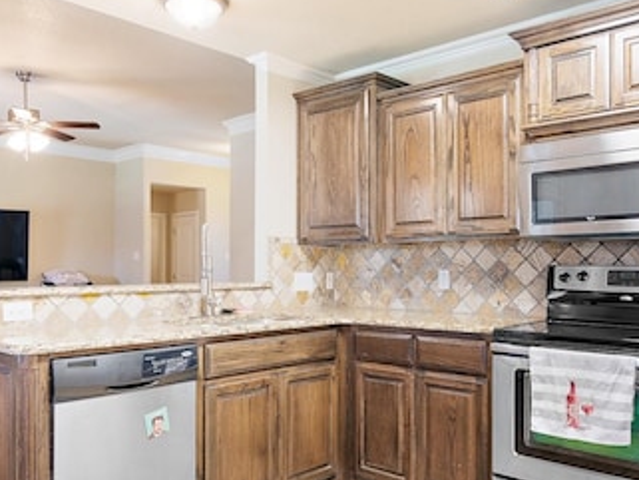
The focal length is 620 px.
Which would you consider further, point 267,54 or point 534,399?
point 267,54

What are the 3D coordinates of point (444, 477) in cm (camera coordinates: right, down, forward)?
(58, 110, 284)

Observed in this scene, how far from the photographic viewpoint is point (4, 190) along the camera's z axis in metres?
7.79

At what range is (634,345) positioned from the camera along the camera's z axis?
2.33 m

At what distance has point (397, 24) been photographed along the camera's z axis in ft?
11.1

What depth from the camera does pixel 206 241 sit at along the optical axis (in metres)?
3.32

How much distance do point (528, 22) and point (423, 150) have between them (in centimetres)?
84

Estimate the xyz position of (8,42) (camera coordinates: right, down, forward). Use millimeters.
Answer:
(-2195, -1387, 4437)

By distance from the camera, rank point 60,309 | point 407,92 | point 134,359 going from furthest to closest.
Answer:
point 407,92
point 60,309
point 134,359

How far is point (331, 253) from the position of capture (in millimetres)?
4126

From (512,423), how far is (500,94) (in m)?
1.56

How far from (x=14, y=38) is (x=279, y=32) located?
209cm

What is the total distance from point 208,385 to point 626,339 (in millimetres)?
1693

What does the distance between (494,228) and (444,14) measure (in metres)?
1.12

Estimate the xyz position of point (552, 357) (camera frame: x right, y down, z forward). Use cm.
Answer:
(92, 47, 245)

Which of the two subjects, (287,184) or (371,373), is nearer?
(371,373)

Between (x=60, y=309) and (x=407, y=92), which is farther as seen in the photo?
(x=407, y=92)

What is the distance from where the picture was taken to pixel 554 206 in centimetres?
284

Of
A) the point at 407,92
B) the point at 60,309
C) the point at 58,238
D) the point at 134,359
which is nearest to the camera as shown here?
the point at 134,359

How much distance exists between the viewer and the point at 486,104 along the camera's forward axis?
10.3 feet

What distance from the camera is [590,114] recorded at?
2.72 m

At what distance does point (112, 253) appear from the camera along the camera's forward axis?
886cm

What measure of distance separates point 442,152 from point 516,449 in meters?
1.53
